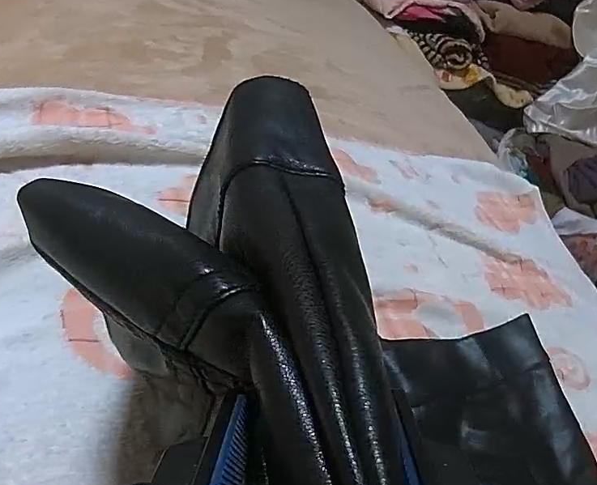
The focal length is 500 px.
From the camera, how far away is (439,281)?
1.635 ft

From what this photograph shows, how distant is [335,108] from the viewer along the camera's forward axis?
0.741 meters

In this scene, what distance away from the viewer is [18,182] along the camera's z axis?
373 mm

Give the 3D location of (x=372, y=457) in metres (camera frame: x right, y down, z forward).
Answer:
(0.013, 0.038, 0.082)

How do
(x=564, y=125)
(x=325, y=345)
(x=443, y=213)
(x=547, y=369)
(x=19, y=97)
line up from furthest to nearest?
1. (x=564, y=125)
2. (x=443, y=213)
3. (x=19, y=97)
4. (x=547, y=369)
5. (x=325, y=345)

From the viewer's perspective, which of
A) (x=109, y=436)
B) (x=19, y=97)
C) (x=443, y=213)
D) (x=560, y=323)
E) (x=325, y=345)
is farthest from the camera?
(x=443, y=213)

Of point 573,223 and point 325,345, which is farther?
point 573,223

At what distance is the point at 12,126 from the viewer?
38.8 cm

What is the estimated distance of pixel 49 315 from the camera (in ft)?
0.988

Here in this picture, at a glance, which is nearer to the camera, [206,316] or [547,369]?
[206,316]

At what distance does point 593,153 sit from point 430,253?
53.40 inches

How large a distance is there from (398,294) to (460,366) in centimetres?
11.3

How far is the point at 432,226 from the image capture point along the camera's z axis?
1.874ft

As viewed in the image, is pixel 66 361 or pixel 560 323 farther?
pixel 560 323

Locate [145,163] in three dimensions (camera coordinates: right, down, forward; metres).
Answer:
(-0.144, -0.077, 0.453)

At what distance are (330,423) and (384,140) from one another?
672 mm

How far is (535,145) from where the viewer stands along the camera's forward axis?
60.74 inches

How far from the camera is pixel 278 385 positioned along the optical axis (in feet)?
0.314

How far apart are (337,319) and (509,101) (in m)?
1.756

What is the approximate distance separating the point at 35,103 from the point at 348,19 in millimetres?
1026

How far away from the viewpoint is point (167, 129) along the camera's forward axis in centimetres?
48.3

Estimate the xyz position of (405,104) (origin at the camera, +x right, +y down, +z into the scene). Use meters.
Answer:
(0.195, -0.256, 0.883)

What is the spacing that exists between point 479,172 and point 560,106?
3.888 ft
